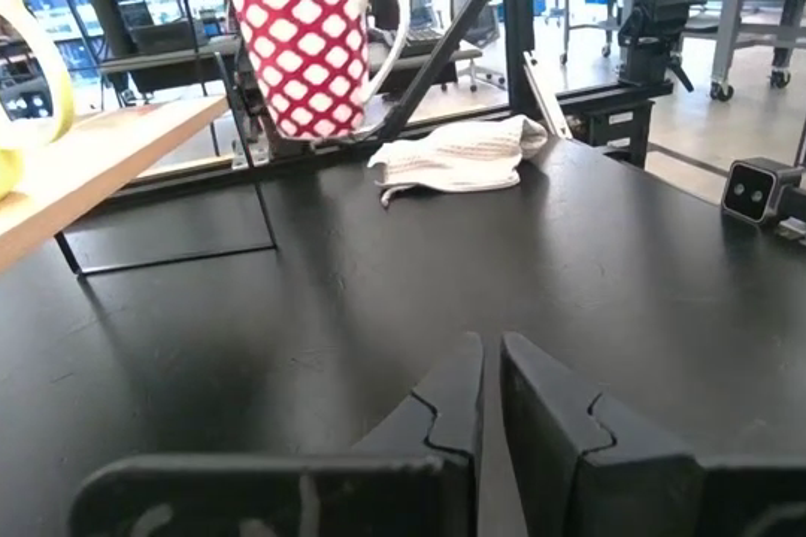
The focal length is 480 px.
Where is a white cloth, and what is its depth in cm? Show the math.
Location: (464, 158)
Edges: (382, 171), (542, 145)
Size in the image = sqrt((542 - 382)**2 + (171 - 145)**2) = 162 px
Real size ~ 19.7 cm
Depth = focal length * real size / size in the image = 480 * 19.7 / 162 = 58.4 cm
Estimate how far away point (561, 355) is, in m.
0.307
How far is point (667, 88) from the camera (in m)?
0.839
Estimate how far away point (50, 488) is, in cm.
26.6
